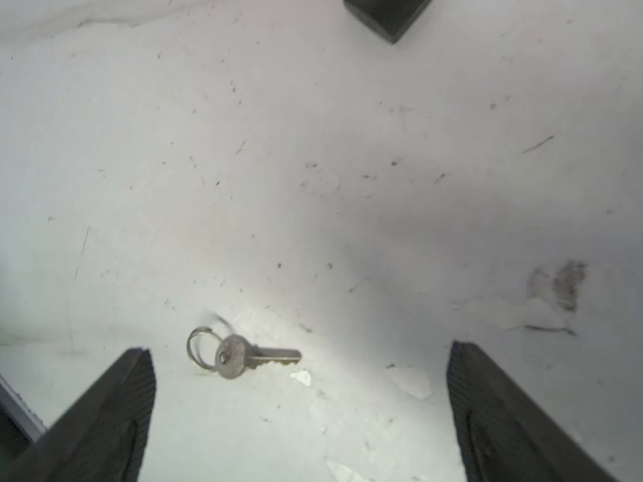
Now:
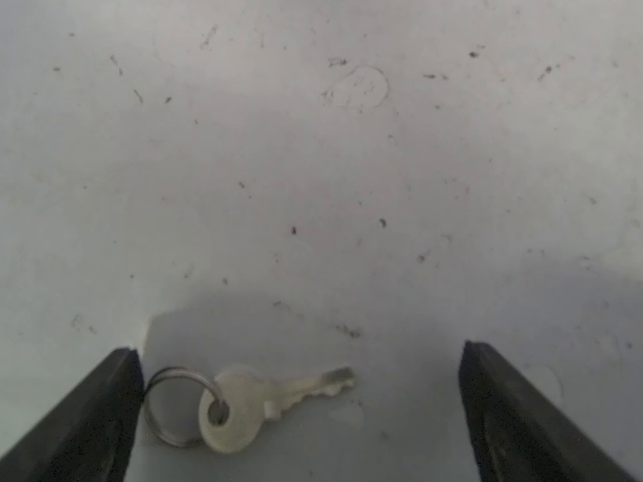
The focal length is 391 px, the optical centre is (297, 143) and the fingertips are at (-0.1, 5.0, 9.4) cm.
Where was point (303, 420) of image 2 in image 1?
[273, 373]
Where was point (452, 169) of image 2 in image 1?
[374, 237]
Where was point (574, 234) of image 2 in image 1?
[449, 286]
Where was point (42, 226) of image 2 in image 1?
[153, 249]
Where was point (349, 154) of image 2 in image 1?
[314, 223]
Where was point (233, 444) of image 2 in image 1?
[230, 375]
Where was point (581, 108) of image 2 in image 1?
[462, 203]
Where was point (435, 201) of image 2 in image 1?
[362, 256]
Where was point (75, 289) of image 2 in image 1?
[167, 285]
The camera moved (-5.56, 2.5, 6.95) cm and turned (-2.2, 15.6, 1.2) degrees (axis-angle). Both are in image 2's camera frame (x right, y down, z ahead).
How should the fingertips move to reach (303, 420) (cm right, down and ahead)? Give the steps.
Match in image 1: (273, 373)
Lens distortion: small
With the camera's turn undone = (273, 373) rotated by (2.2, -15.6, -1.2) degrees = (168, 366)
Disparity in x = 168 − 303 = -135 px
Pixels from centre = 168 − 297 = -129 px
Depth = (focal length × move right − pixels from centre × move ahead) ÷ disparity = (391 × (-5.56) − (-129) × 6.95) ÷ (-135) = (-2173.96 − (-896.55)) ÷ (-135) = -1277.41 ÷ (-135) = 9.5 cm
Right of the camera ≈ 0.2 cm
Down from the camera ≈ 6.4 cm
Offset = (right, down, depth) − fingertips = (0.2, 6.4, 9.5) − (-0.1, 5.0, 9.4) = (0.3, 1.4, 0.1) cm
If I closed now, would that point be between the fingertips? maybe
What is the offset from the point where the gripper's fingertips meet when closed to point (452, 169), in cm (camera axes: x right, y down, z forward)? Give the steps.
Match in image 1: (374, 237)
Lens distortion: small
With the camera's turn undone = (374, 237) rotated by (2.2, -15.6, -1.2) degrees = (268, 219)
Disparity in x = 268 − 452 = -184 px
Pixels from centre = 268 − 297 = -29 px
Depth = (focal length × move right − pixels from centre × move ahead) ÷ disparity = (391 × (-5.56) − (-29) × 6.95) ÷ (-184) = (-2173.96 − (-201.55)) ÷ (-184) = -1972.41 ÷ (-184) = 10.7 cm
Right of the camera = (x − centre x) × depth ÷ focal length = (452 − 297) × 10.7 ÷ 391 = 4.2 cm
Down from the camera = (y − centre y) × depth ÷ focal length = (169 − 143) × 10.7 ÷ 391 = 0.7 cm
Offset = (right, down, depth) − fingertips = (4.2, 0.7, 10.7) − (-0.1, 5.0, 9.4) = (4.3, -4.3, 1.3) cm
If I closed now, would that point be between the fingertips? no
